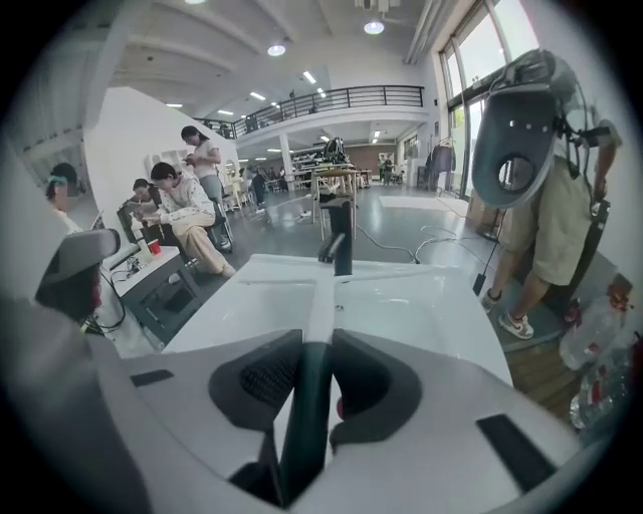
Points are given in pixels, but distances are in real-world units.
Q1. Give an estimate of the distance between pixel (283, 231) and pixel (247, 231). A rough figure will do.
A1. about 0.7 metres

Q2. camera to pixel (375, 198) distance pls
A rough figure will do.
A2. about 3.1 metres

Q3. Say the depth of pixel (202, 136). A rough figure will do.
A3. about 1.1 metres

Q4. What distance is pixel (283, 231) from the camera at? A rough figure will do.
A4. about 2.0 metres

Q5. How far from the camera would you say pixel (443, 200) is? A rough figure will do.
A5. about 2.8 metres

Q6. From where this photo was taken, how far away is pixel (300, 185)? A rough figure will do.
A6. about 5.5 metres

Q7. Check if pixel (346, 171) is closer to camera than pixel (247, 231). Yes or no?
A7. yes

